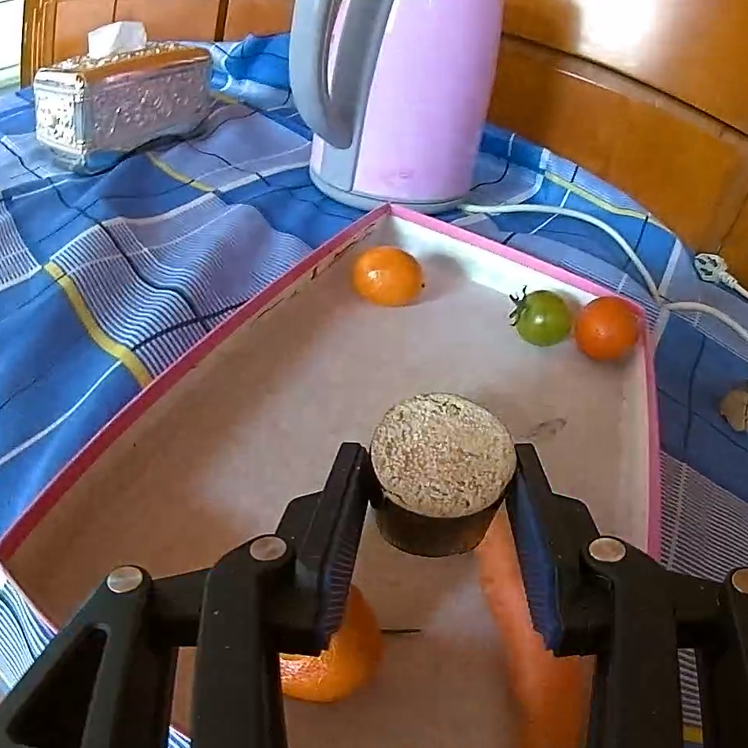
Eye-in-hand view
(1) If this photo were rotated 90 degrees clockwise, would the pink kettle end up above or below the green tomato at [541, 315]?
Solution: above
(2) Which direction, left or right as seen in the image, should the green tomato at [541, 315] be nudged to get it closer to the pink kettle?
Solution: left
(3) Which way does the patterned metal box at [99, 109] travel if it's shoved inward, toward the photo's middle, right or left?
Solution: right
